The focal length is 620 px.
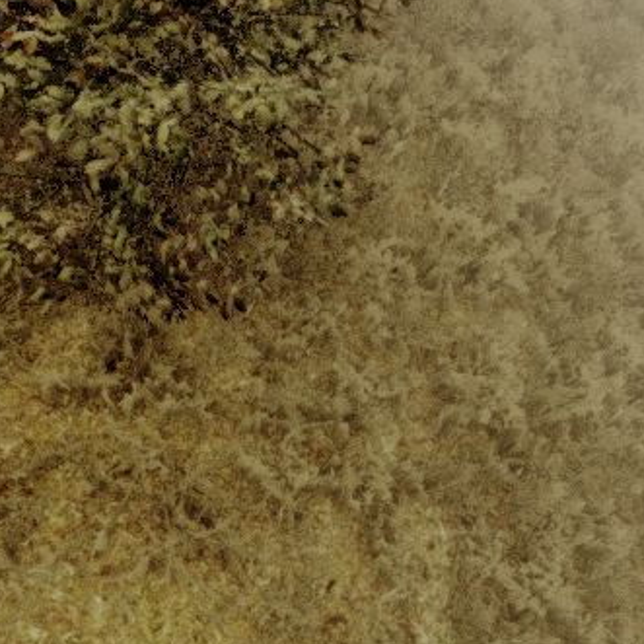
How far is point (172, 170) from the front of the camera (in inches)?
141

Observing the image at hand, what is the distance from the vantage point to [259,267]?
4.63 meters

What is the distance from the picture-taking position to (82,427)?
405 cm

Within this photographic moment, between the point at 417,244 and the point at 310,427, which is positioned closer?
the point at 310,427

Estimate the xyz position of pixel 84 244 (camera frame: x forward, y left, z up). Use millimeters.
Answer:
(4294, 1564, 509)

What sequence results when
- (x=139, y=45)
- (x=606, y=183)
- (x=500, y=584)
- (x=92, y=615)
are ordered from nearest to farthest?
(x=139, y=45)
(x=92, y=615)
(x=500, y=584)
(x=606, y=183)

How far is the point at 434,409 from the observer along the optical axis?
496cm

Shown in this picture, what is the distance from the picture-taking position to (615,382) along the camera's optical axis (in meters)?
5.36

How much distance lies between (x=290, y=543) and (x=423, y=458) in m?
1.09

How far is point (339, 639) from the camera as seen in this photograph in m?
3.95

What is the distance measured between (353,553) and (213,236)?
233 cm

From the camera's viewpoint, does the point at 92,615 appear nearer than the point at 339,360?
Yes

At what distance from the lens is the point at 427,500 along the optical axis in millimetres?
4253

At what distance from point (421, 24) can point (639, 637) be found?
21.6 ft

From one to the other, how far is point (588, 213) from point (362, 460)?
367cm

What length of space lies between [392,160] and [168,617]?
4376 mm

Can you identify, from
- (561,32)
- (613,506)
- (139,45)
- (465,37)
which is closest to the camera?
(139,45)

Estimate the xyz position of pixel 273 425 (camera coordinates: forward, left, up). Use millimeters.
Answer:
(4120, 306, -689)

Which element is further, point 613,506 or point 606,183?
point 606,183

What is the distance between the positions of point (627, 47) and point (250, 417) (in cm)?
663

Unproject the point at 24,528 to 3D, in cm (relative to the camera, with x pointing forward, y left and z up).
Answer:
(369, 171, -120)

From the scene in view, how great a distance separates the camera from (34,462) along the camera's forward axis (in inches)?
143

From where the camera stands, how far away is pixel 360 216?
5613 mm
